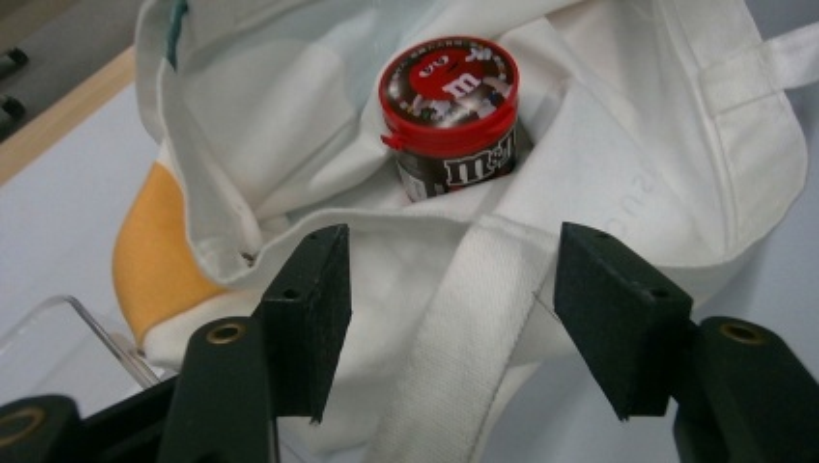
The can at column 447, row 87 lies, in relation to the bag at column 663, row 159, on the left side of it in the image.
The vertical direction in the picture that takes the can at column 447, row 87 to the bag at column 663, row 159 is down.
